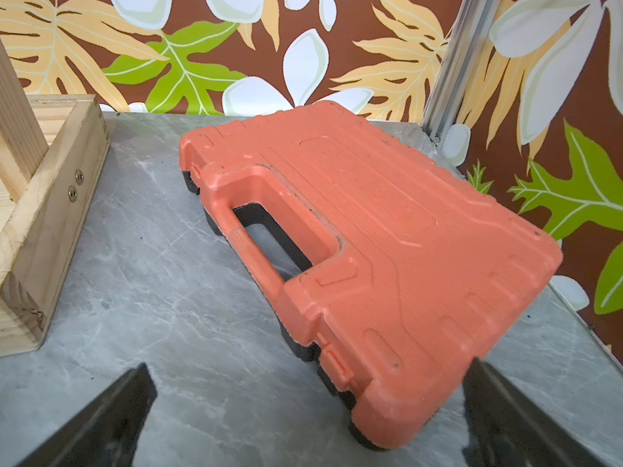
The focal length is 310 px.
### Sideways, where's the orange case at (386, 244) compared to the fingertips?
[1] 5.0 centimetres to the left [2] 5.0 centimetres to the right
[2] 5.0 centimetres to the right

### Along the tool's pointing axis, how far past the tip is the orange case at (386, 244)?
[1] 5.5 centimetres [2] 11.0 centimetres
[2] 11.0 centimetres

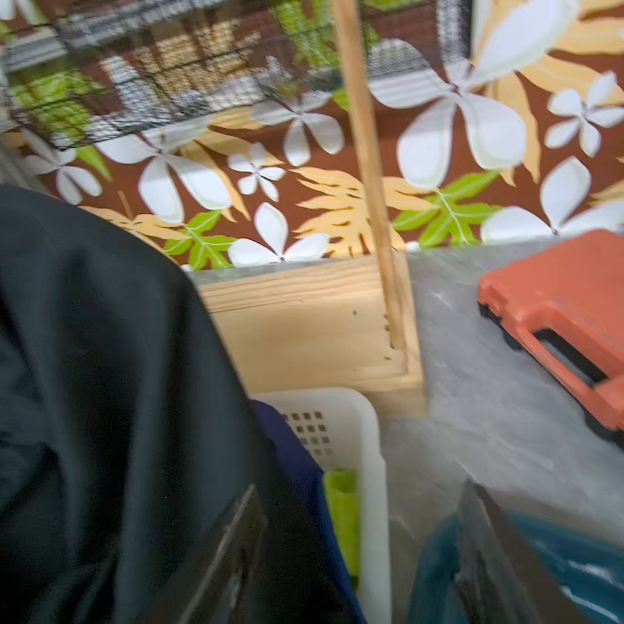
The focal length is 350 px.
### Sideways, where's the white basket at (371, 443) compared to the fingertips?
1.0 centimetres to the right

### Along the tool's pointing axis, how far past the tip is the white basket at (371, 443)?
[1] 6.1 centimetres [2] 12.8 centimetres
[2] 12.8 centimetres

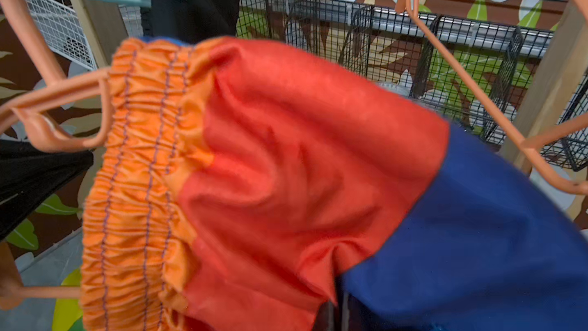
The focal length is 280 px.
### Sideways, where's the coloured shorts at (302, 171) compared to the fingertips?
1.4 centimetres to the left

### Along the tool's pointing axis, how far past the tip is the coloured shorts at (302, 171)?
0.9 centimetres

